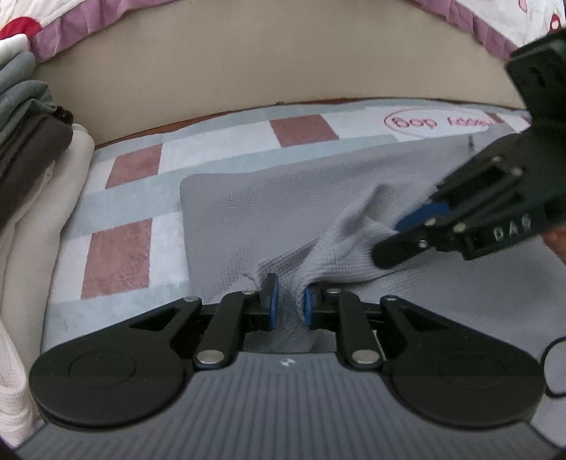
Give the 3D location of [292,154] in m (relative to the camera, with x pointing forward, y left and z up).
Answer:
(0.252, -0.004, 0.071)

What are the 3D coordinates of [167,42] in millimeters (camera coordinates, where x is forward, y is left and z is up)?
(226, 139, 212)

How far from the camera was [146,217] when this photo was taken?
204 mm

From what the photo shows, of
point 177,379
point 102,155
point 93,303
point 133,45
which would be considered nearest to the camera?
point 177,379

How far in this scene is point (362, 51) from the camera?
28.5 cm

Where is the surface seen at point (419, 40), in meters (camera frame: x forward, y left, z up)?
(0.276, -0.189, 0.268)

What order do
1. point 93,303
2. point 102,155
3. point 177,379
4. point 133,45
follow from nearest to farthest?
point 177,379 → point 93,303 → point 133,45 → point 102,155

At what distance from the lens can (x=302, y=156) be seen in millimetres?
248

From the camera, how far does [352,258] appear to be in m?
0.159

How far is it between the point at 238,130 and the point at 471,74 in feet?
1.354

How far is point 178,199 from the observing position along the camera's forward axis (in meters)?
0.216

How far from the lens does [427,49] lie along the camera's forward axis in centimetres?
28.7

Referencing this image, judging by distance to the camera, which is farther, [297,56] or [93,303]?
[297,56]

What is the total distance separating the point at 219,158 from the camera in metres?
0.252

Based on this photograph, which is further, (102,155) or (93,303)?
(102,155)

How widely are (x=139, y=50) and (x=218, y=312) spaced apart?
30.8 cm

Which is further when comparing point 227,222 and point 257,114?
point 257,114

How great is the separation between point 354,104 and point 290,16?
14.9 cm

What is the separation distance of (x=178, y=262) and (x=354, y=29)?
0.331 metres

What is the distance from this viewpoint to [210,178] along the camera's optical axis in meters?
0.212

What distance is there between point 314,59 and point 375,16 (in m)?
0.106

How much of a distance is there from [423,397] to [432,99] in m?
0.451

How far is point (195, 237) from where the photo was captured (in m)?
0.170
